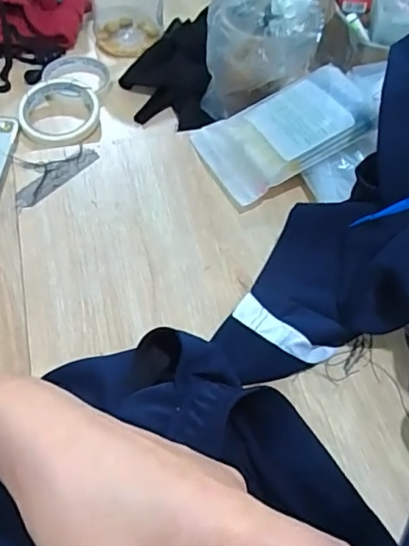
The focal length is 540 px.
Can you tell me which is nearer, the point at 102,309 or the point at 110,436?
the point at 110,436

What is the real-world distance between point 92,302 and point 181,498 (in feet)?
0.944

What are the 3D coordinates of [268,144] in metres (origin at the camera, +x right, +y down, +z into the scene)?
(0.063, -0.127, 0.533)

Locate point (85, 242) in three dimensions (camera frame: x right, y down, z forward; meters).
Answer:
(-0.110, -0.028, 0.491)

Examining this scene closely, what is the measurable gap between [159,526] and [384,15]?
617 millimetres

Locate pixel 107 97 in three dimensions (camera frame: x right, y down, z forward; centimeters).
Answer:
(-12.4, -22.6, 68.3)

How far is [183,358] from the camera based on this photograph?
36.5 cm

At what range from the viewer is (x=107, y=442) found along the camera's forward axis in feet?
0.654

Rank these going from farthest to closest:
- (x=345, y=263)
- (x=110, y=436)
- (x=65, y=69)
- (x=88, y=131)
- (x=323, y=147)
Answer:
(x=65, y=69), (x=88, y=131), (x=323, y=147), (x=345, y=263), (x=110, y=436)

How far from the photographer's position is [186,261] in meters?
0.492

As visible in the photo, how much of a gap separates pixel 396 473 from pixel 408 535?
0.046 metres

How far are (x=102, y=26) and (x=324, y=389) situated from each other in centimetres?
59.8

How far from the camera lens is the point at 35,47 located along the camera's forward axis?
0.707 metres

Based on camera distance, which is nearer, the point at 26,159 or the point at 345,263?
the point at 345,263

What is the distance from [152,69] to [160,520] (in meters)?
0.602

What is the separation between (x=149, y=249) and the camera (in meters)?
0.493

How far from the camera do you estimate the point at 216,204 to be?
1.746ft

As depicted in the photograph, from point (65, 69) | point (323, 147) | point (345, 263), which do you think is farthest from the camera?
point (65, 69)

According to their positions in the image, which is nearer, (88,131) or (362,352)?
(362,352)

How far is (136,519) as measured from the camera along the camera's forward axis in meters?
0.181

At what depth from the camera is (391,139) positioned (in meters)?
0.432

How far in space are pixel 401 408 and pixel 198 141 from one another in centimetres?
32.8

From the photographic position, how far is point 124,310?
459 mm
